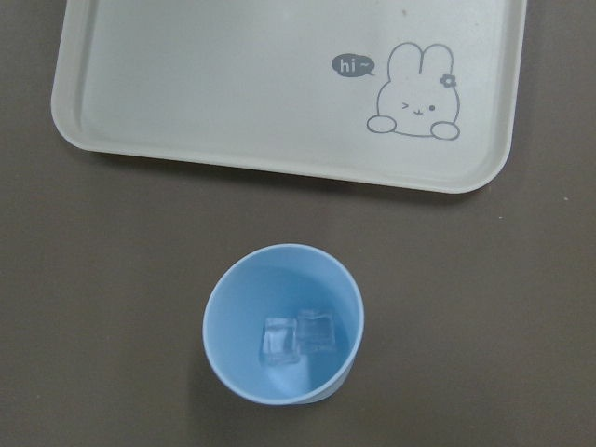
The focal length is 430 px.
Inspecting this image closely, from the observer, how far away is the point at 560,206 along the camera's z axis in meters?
0.27

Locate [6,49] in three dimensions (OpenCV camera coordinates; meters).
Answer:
(-0.217, -0.128, 0.317)

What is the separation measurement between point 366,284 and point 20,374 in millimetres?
250

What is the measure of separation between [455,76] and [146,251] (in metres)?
0.24

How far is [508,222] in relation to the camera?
27.6 cm

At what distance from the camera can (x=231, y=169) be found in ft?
0.97

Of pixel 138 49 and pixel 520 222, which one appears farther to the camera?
pixel 138 49

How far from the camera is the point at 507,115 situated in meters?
0.27

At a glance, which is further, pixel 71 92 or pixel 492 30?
pixel 71 92

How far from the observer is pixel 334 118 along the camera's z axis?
28.9cm

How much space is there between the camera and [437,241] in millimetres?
279

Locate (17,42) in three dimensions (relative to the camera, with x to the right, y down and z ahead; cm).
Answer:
(-20.8, -13.3, 31.6)

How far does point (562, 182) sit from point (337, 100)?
154 mm

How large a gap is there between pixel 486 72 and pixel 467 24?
34 millimetres

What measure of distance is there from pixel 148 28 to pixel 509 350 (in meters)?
0.33

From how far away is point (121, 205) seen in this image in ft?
0.99

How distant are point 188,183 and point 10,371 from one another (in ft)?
0.60

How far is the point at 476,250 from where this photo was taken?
27.7cm

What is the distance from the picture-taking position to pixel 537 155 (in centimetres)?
27.6

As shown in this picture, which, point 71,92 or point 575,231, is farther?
point 71,92

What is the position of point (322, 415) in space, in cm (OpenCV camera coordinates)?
(1.5, 12.6, 28.0)
